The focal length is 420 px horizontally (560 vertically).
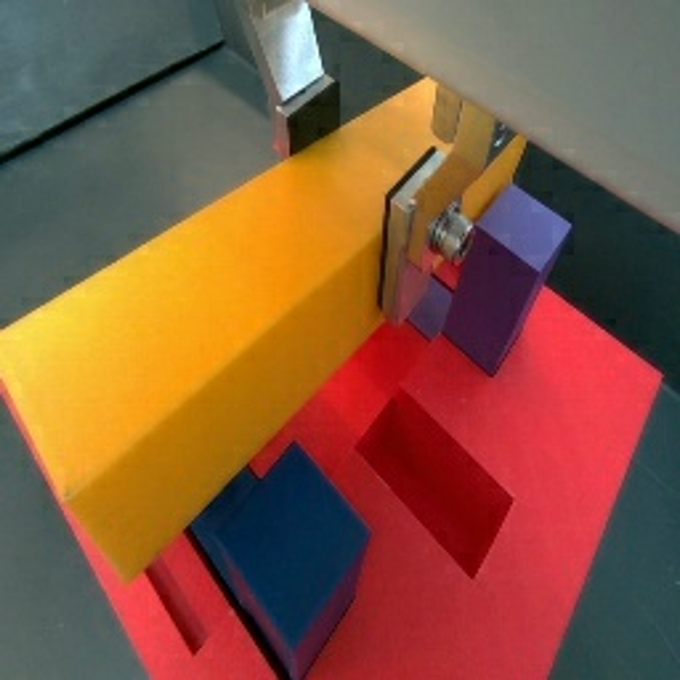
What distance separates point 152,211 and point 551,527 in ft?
1.023

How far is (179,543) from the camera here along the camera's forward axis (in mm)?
169

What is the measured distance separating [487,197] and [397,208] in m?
0.093

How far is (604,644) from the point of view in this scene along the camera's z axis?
0.661 ft

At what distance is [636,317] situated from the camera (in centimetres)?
26.9

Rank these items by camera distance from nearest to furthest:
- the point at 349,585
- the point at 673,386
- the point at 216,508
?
the point at 349,585 < the point at 216,508 < the point at 673,386

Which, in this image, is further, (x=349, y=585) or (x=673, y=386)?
(x=673, y=386)

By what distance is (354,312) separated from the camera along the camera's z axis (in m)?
0.126

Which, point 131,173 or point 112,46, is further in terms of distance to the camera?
point 112,46

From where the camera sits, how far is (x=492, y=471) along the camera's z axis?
0.592 feet

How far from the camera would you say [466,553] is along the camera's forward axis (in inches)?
8.13

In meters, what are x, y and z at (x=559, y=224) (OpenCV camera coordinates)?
(0.096, -0.037, 0.174)

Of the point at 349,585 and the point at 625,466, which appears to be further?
the point at 625,466

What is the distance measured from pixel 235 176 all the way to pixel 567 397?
279 mm

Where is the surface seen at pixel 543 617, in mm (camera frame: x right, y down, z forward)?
(79, 78, 153)

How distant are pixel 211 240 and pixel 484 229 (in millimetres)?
115

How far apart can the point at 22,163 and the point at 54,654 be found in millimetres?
304

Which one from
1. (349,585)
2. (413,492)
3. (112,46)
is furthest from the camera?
(112,46)

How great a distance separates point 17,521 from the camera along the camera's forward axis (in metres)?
0.215

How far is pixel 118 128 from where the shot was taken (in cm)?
37.5

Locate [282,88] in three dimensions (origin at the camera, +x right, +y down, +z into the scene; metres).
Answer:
(-0.015, -0.057, 0.125)

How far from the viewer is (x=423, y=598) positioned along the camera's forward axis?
155 mm

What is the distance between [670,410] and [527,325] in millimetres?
128
